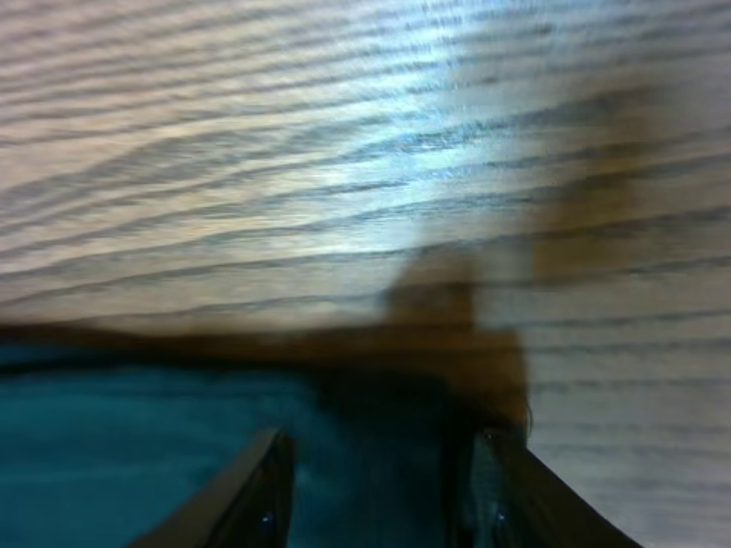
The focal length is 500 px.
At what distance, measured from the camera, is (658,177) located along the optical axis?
10.2 cm

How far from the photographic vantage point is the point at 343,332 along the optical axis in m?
0.14

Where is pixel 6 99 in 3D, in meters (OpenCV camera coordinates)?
(-0.103, -0.050, 0.144)

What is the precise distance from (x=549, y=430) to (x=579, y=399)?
1.2 centimetres

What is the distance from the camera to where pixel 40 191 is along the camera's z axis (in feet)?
0.50

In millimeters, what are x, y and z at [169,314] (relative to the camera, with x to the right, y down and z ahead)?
(-60, 12, 153)

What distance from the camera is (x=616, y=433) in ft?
0.41

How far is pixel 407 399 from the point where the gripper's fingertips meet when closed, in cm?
4.4

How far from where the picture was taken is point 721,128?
0.10 m

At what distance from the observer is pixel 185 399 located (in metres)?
0.16

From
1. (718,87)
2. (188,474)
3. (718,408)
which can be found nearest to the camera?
(718,87)

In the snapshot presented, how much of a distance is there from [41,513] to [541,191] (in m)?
0.22

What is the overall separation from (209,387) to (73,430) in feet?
0.20

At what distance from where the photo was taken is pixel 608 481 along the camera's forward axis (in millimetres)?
129

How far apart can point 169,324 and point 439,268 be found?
0.286ft

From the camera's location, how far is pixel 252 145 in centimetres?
12.7

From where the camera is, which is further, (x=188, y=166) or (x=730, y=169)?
(x=188, y=166)

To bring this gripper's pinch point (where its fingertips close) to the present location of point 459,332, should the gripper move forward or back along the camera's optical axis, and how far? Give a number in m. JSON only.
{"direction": "forward", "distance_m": 0.033}

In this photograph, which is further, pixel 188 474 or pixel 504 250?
pixel 188 474

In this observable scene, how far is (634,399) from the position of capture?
11.9 cm

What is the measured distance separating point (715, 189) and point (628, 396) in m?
0.05

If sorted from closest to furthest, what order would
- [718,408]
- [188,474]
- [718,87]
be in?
[718,87] → [718,408] → [188,474]

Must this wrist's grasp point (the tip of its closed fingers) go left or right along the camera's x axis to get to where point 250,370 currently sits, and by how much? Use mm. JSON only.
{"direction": "left", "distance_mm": 38}

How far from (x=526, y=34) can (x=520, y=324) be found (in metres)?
0.07

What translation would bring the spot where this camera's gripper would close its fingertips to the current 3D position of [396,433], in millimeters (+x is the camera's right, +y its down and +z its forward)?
(6, 11, 46)

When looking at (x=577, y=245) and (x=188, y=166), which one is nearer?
(x=577, y=245)

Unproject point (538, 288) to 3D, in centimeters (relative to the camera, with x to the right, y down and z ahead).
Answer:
(4.2, 0.3, 11.7)
